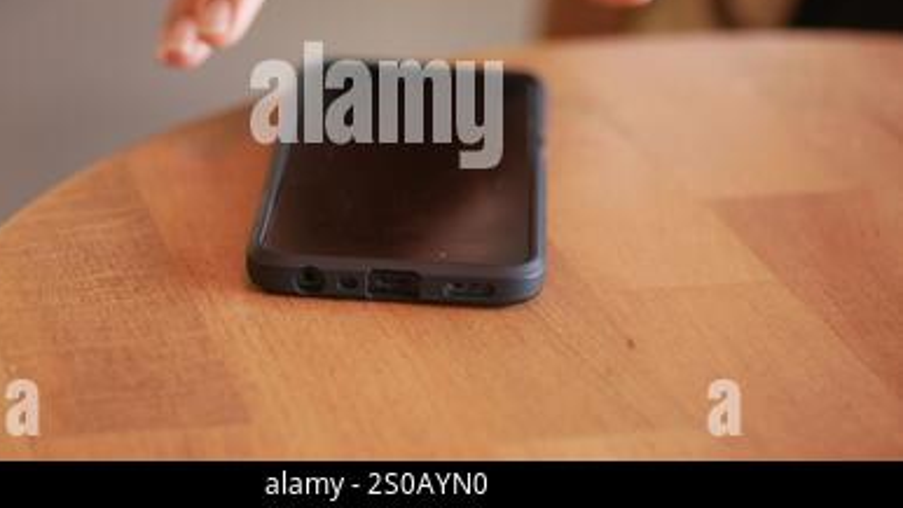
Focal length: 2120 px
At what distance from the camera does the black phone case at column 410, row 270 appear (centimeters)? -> 57.1 cm
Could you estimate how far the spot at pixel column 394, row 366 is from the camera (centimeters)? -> 55.0 cm
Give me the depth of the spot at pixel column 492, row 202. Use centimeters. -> 60.6 cm
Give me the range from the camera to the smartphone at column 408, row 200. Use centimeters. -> 60.3 cm
